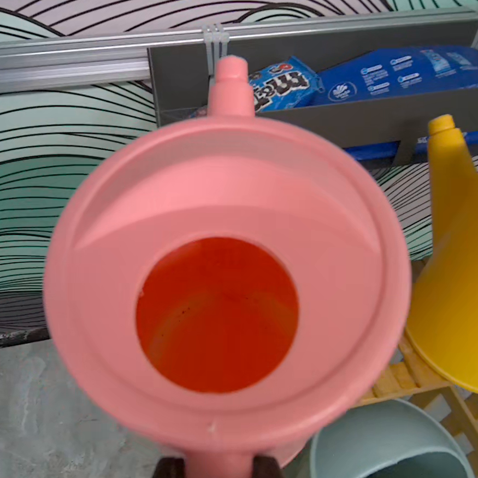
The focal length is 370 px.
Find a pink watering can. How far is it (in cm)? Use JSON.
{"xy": [258, 205], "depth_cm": 10.2}
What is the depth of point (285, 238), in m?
0.097
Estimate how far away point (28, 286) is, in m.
0.561
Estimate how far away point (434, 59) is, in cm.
34.2
